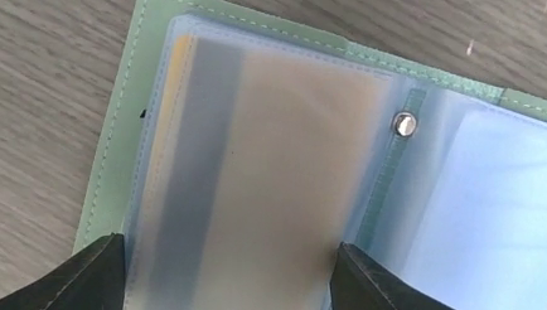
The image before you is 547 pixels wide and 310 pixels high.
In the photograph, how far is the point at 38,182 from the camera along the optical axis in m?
0.16

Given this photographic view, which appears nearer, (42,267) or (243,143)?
(243,143)

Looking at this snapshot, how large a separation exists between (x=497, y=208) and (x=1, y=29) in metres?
0.15

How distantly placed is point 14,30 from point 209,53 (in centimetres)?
6.5

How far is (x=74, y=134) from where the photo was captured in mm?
162

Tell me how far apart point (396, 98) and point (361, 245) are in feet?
0.13

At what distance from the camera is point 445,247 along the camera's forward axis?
14.8cm

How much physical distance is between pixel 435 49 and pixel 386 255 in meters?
0.06

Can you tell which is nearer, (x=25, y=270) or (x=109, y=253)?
(x=109, y=253)

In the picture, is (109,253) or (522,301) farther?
(522,301)

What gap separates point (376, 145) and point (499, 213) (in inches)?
1.48

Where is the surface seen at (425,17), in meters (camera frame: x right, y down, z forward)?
(0.041, -0.037, 0.153)

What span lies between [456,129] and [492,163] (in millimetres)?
13

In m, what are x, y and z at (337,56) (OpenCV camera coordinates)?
(0.017, -0.027, 0.154)

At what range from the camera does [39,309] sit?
0.09m

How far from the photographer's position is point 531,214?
14.8cm

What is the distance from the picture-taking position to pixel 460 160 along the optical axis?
14.6cm

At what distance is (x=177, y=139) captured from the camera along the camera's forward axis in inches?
5.62

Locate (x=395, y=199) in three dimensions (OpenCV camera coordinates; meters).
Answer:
(0.032, 0.012, 0.149)

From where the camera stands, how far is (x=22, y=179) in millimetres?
164

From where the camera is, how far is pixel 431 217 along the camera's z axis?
148mm
